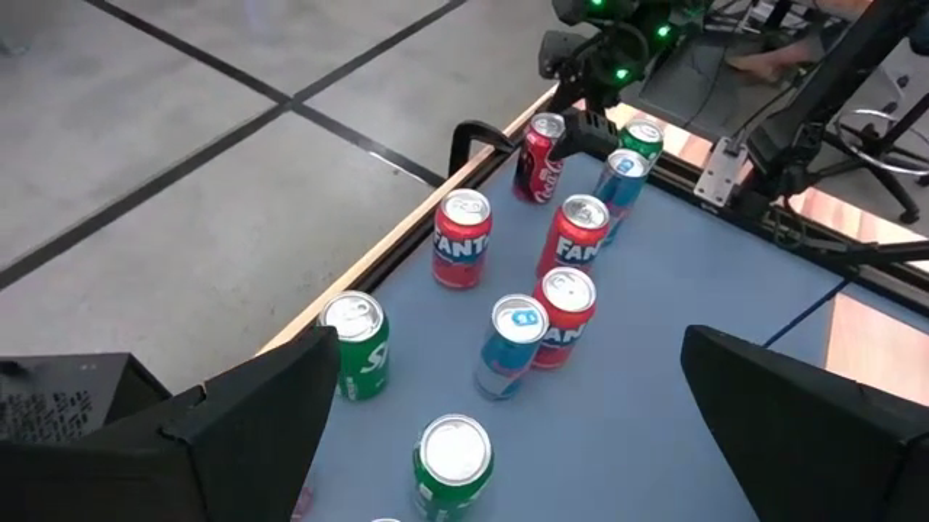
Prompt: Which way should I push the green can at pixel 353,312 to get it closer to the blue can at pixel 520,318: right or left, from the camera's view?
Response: right

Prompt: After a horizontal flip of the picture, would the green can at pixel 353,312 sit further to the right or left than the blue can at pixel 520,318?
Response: right

